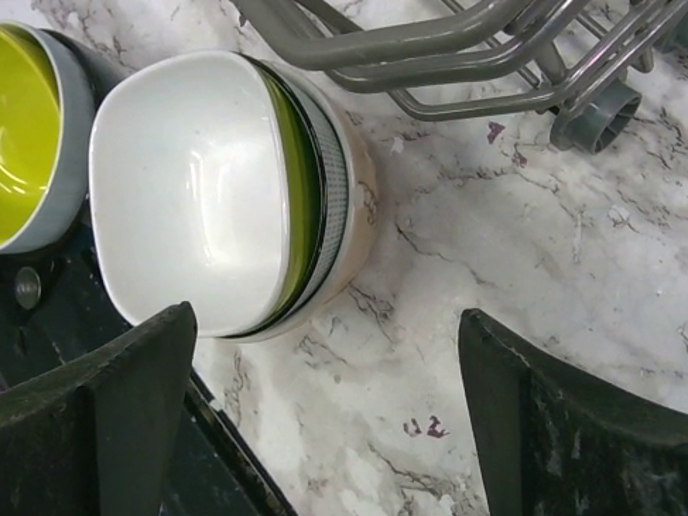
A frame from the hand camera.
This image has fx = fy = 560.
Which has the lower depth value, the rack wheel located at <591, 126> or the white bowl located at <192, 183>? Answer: the rack wheel
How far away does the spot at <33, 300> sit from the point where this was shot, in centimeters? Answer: 39.0 centimeters
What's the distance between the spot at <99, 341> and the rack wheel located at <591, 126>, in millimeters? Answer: 320 millimeters
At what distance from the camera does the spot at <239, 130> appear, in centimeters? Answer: 22.6 centimeters
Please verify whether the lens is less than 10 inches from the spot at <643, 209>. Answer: yes
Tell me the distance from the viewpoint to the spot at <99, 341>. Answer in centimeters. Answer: 36.6 centimeters
